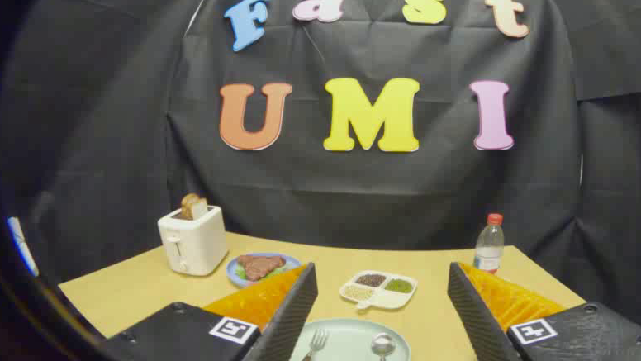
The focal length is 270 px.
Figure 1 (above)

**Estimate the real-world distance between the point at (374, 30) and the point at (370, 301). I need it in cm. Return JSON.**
{"result_cm": 106.0}

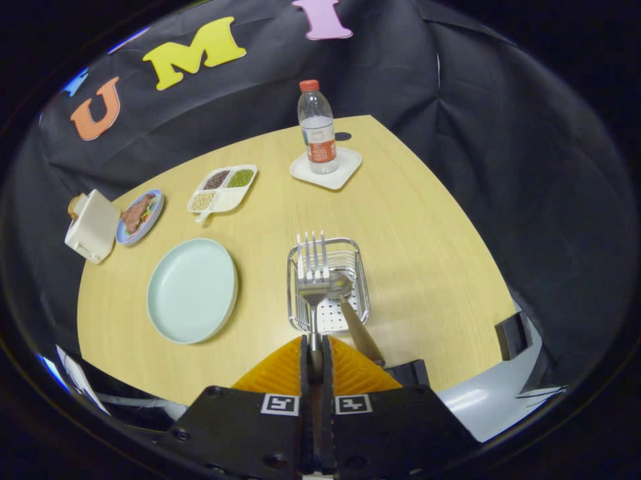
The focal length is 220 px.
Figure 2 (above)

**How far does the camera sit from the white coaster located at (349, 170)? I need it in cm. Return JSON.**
{"result_cm": 43.1}

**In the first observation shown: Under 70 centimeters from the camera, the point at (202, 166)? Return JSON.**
{"result": false}

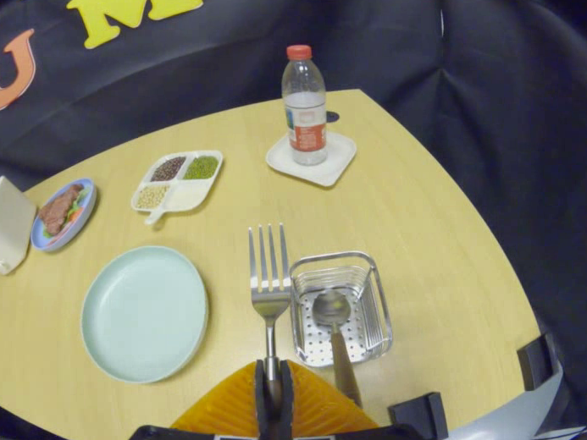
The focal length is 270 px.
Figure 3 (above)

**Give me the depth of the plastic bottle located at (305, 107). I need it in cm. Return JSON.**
{"result_cm": 35.4}

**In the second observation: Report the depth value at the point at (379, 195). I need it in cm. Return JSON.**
{"result_cm": 38.9}

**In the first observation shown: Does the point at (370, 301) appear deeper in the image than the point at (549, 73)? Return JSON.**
{"result": false}

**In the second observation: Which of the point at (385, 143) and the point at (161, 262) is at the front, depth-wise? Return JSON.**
{"result": "point at (161, 262)"}

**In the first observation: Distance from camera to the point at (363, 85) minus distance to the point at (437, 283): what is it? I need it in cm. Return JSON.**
{"result_cm": 35.7}

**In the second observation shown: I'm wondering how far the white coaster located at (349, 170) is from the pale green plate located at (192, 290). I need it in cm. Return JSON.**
{"result_cm": 40.7}

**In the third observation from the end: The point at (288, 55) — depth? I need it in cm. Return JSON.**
{"result_cm": 97.2}

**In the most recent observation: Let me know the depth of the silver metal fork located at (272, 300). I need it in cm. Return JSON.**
{"result_cm": 14.2}

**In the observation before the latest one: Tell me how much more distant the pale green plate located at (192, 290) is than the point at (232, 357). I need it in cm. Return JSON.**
{"result_cm": 7.1}

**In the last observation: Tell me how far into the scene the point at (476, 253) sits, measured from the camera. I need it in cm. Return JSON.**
{"result_cm": 31.7}

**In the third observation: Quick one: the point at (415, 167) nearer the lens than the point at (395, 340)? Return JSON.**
{"result": false}

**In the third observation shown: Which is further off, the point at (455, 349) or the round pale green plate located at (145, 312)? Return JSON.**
{"result": "round pale green plate located at (145, 312)"}

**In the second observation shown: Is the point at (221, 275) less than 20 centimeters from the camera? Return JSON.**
{"result": false}

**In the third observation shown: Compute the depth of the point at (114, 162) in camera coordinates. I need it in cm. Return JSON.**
{"result_cm": 58.0}

